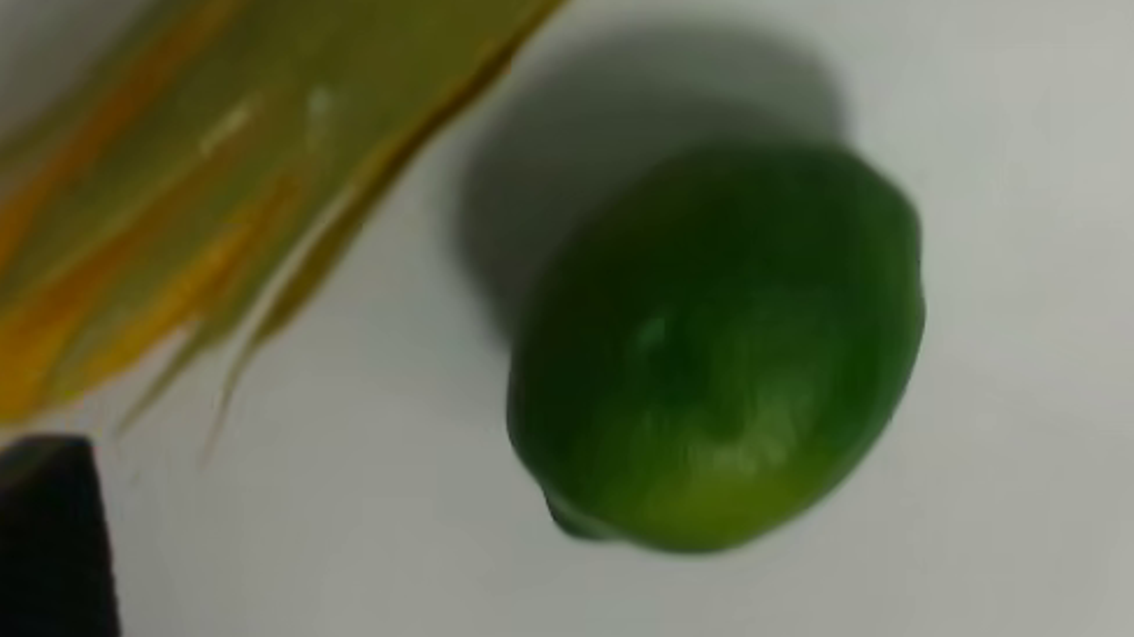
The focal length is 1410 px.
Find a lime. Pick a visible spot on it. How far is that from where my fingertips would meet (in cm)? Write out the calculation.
Where the fingertips would meet: at (694, 540), depth ≈ 12.0 cm
Lime: at (719, 347), depth ≈ 22.4 cm
Forward = object depth - fingertip depth = 22.4 - 12.0 = 10.4 cm
Right of the fingertips ≈ 0.6 cm
Down from the fingertips ≈ -0.5 cm
Total distance = sqrt(forward^2 + right^2 + down^2) = sqrt(10.4^2 + 0.6^2 + (-0.5)^2) = 10.4 cm
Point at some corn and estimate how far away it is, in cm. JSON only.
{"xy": [338, 73], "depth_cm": 22.1}
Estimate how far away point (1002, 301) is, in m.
0.289
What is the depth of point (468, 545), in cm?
30.5
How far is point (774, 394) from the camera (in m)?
0.225
